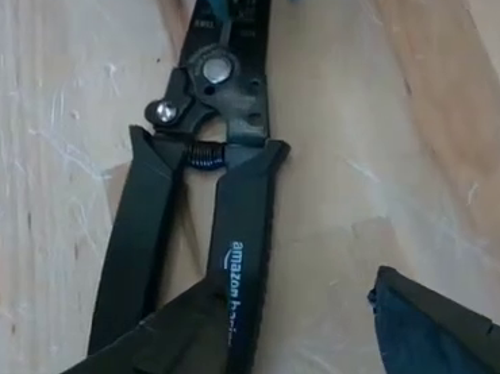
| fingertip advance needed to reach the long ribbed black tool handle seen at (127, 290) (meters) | 0.019 |
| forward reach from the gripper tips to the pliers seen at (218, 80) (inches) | 2.0 |
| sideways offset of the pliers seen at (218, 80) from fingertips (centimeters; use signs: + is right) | -2.6 |
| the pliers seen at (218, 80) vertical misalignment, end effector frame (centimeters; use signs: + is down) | -4.7 |
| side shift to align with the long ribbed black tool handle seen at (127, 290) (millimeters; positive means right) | -52 |
